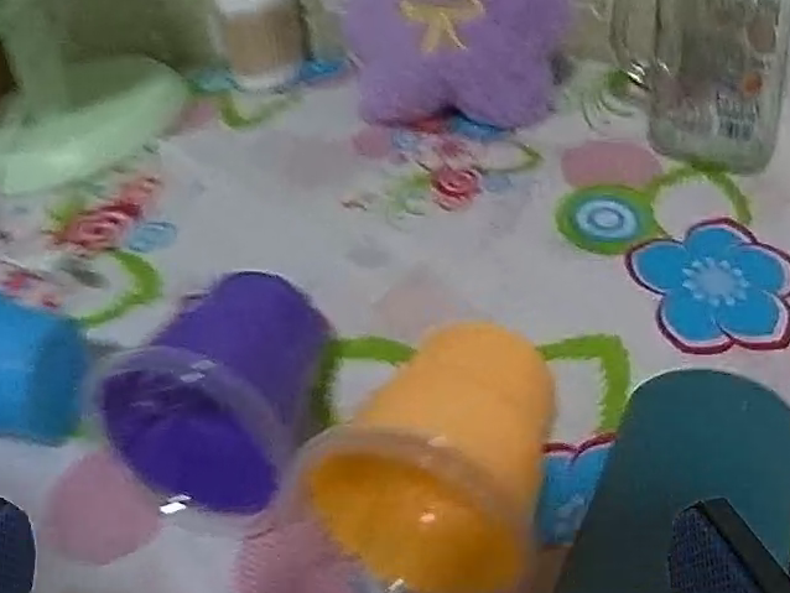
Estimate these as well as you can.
- In the camera image, which way does the gripper travel when it goes straight from the purple cup at [180, 410] over to the orange cup at [372, 477]: left or right?
- right
- If a zoomed-in crop is centered on the purple cup at [180, 410] and I want it on the orange cup at [372, 477] instead, which way do I slide the crop, left or right?
- right
